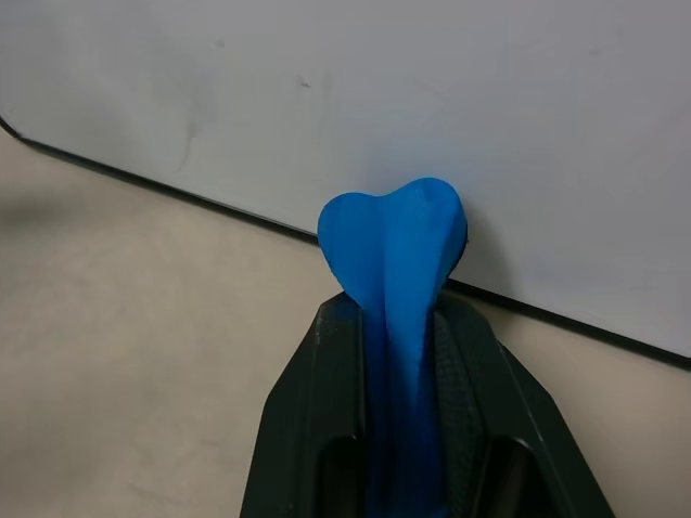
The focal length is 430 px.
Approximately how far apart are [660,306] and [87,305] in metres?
0.15

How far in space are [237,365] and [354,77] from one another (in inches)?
3.11

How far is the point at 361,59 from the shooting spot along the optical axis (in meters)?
0.08

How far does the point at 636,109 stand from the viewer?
72mm

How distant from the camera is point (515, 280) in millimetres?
106

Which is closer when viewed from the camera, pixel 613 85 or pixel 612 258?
pixel 613 85

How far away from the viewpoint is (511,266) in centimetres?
10.3

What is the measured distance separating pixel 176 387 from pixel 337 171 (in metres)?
0.07

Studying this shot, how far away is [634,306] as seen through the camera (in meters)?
0.10

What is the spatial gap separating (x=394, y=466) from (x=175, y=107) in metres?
0.10

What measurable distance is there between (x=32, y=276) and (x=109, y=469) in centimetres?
7.0

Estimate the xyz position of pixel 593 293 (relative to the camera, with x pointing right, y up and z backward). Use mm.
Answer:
(57, -8, -99)

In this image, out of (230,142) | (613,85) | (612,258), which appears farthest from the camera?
(230,142)

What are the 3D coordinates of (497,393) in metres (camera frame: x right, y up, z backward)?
(0.023, -0.021, -0.065)

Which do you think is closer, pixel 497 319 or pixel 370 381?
pixel 370 381

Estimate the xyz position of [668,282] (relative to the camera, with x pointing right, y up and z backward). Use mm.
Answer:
(67, -5, -89)

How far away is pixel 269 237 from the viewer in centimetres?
13.8

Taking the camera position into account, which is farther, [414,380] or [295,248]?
[295,248]

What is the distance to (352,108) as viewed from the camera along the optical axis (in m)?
0.09

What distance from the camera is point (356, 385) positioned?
6.4 centimetres

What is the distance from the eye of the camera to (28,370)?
11.7 cm

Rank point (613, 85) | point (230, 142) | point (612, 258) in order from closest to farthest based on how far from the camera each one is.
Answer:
point (613, 85) < point (612, 258) < point (230, 142)
